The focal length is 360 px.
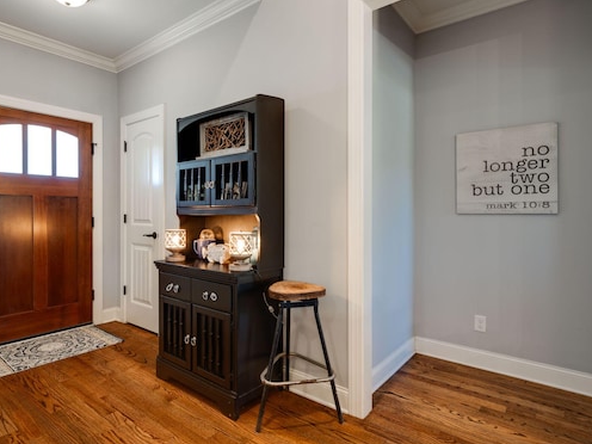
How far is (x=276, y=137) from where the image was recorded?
7.56ft

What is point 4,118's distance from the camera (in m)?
3.01

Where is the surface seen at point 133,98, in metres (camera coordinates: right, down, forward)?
(-1.70, -1.29, 3.62)

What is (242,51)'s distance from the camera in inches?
104

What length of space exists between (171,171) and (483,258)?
2718 mm

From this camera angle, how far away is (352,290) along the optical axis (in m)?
2.10

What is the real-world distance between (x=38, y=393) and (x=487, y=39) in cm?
395

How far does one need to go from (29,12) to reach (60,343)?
9.14ft

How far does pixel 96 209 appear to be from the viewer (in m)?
3.62

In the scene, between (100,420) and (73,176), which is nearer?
(100,420)

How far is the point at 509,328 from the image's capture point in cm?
268

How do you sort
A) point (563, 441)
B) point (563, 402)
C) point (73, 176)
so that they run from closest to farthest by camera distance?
point (563, 441) < point (563, 402) < point (73, 176)

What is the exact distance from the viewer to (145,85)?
3.48 metres

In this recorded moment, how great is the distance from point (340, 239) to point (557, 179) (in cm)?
157

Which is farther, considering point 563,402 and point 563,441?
point 563,402

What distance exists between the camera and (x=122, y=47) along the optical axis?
134 inches

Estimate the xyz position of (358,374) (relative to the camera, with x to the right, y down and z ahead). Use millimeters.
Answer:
(354, 868, 2090)

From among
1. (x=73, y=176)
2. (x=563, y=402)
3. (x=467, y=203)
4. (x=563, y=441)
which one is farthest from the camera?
(x=73, y=176)

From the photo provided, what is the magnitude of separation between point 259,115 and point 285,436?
180cm

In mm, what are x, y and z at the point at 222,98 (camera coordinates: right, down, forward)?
(-588, -986, 2805)

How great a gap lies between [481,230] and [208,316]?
2100 millimetres

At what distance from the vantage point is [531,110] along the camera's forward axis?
2559 mm
